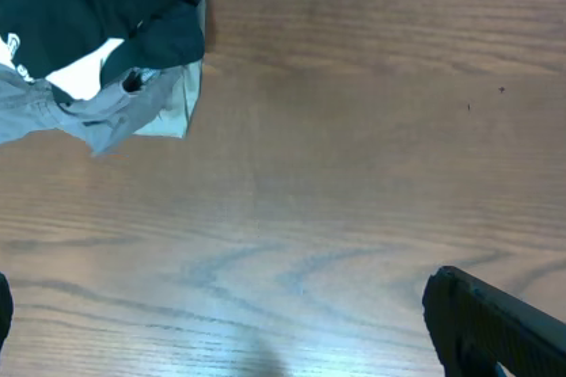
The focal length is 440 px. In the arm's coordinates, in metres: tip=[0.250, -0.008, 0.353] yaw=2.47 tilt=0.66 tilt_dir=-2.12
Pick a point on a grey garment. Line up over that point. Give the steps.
Grey garment: at (8, 107)
Going straight down, the gripper lands at: (251, 240)
Error right in the image: about -0.237 m
Error up in the image: about 0.127 m
Image right, in the arm's axes = (cos(yaw), sin(yaw)) = (cos(2.47), sin(2.47)) = (-0.783, 0.622)
Image up, in the arm's axes = (-sin(yaw), cos(yaw)) = (-0.622, -0.783)
Move = error right * image right + error up * image up = -0.237 * (-0.783, 0.622) + 0.127 * (-0.622, -0.783) = (0.107, -0.247) m
Target = tip + move = (0.250, -0.008) + (0.107, -0.247) = (0.357, -0.255) m
Distance to move = sqrt(0.107^2 + (-0.247)^2) = 0.269 m
Lined up before the move (within 0.02 m)? 0.269 >= 0.02, so no
